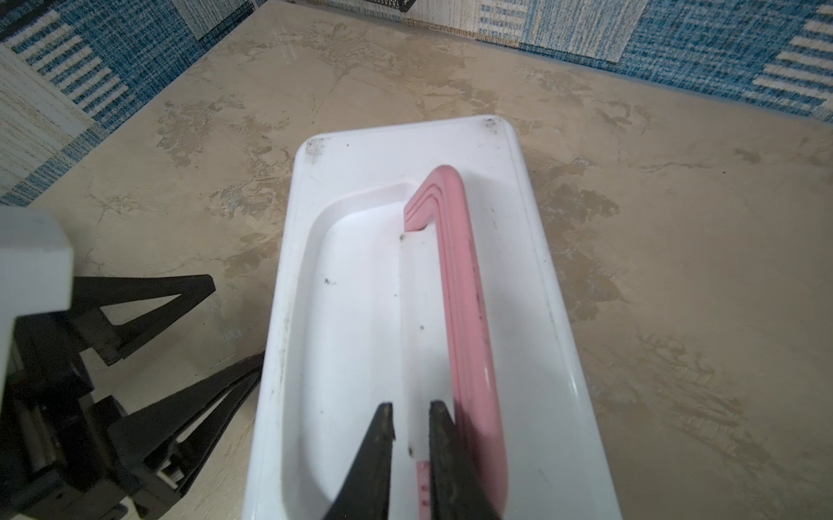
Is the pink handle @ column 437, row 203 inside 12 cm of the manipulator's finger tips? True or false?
True.

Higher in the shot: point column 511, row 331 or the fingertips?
Point column 511, row 331.

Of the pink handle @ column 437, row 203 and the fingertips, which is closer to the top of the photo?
The pink handle @ column 437, row 203.

